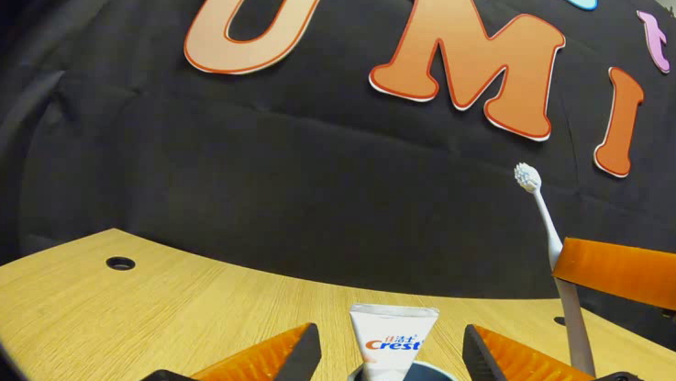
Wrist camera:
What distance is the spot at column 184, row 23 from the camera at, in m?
about 0.468 meters
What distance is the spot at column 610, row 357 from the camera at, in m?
about 0.260 meters
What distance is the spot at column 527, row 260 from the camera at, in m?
about 0.561 meters
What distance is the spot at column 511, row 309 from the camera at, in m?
about 0.512 meters
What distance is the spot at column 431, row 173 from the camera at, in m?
about 0.525 meters
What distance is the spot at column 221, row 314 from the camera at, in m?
about 0.354 meters
